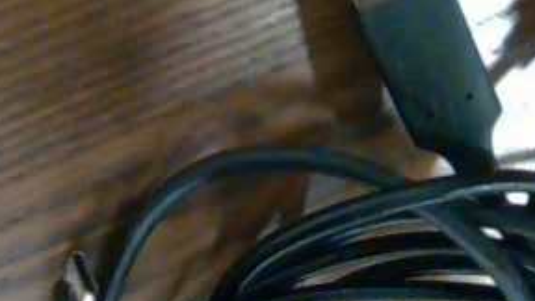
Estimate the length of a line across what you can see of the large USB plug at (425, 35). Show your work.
Actual span ≈ 1.5 cm
Endpoints: (375, 57), (464, 19)
Span in the image = √((464 - 375)² + (57 - 19)²) = 97 px
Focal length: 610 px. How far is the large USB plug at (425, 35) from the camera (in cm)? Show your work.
Distance = focal length × actual span / span in the image = 610 × 1.5 / 97 = 9.4 cm
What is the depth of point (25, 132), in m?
0.087
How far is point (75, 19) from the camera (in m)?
0.082
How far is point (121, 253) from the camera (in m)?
0.098
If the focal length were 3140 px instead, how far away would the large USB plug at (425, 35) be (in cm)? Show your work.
Distance = focal length × actual span / span in the image = 3140 × 1.5 / 97 = 48.6 cm
